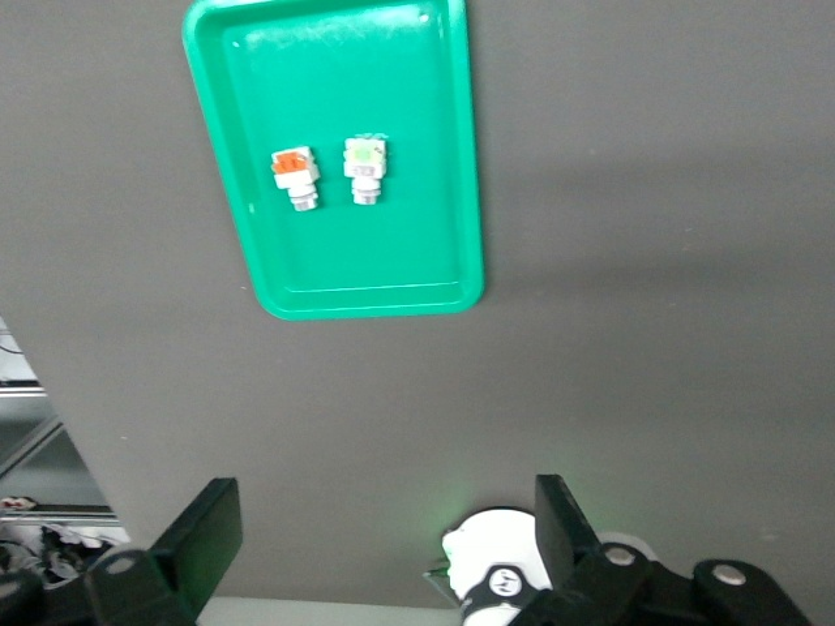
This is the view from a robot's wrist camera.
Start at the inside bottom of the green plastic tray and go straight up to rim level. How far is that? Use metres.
0.029 meters
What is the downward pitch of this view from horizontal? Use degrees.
61 deg
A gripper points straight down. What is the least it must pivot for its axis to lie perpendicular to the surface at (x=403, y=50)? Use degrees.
1 deg
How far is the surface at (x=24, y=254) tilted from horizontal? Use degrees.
0 deg
